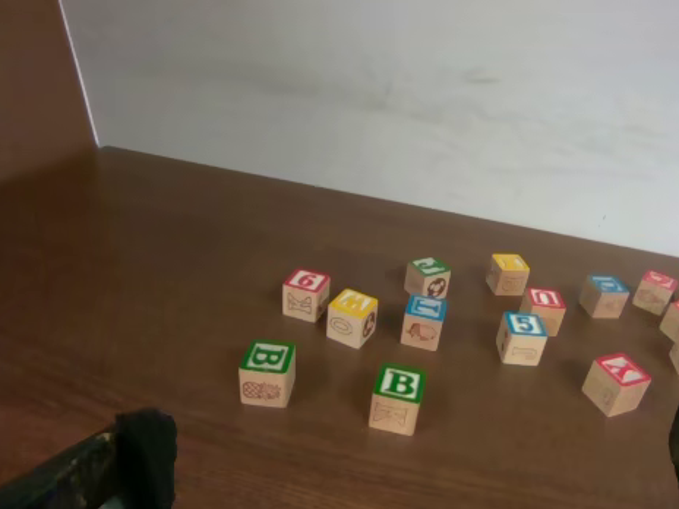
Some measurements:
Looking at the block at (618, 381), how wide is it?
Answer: Roughly 0.044 metres.
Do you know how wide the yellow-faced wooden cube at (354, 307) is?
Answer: Somewhere near 0.039 metres.
